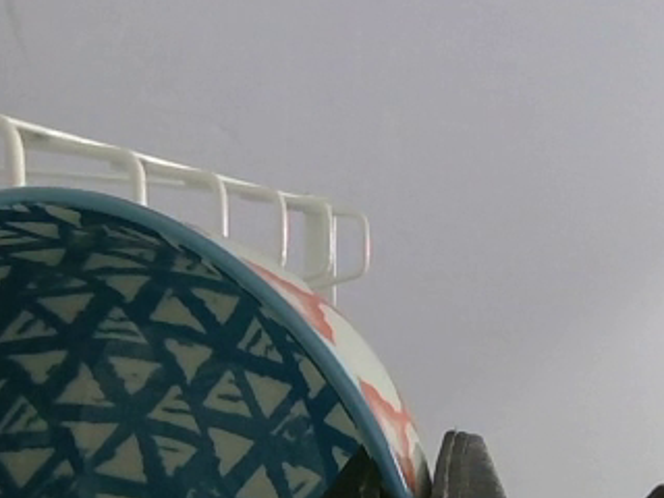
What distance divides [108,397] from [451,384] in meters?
0.471

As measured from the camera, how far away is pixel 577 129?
634mm

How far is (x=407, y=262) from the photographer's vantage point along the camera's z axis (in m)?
0.606

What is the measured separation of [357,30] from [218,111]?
11.2 cm

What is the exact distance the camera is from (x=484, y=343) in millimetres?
625

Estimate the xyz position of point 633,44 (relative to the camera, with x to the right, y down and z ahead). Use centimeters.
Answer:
(24.1, -16.4, 64.3)

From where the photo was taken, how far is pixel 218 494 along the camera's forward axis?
173mm

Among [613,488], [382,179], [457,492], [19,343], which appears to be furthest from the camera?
[613,488]

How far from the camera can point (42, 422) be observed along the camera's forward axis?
0.175m

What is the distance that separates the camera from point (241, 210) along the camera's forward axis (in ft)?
1.889

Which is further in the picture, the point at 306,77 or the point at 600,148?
the point at 600,148

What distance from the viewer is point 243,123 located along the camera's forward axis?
572 mm

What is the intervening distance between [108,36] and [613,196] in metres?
0.385

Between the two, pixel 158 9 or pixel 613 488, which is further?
pixel 613 488

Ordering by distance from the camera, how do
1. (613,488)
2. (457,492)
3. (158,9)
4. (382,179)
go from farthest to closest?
(613,488) > (382,179) > (158,9) > (457,492)

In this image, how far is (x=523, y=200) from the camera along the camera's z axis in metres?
0.626

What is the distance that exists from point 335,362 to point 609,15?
0.603 metres

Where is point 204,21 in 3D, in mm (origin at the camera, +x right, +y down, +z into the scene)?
(-79, -144, 562)

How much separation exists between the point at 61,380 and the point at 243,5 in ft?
1.430

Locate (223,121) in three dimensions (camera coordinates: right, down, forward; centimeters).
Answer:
(-7.0, -8.3, 56.8)

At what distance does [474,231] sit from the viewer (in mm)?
617

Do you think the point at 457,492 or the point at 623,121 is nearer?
the point at 457,492

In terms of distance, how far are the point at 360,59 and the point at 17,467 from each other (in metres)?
0.459
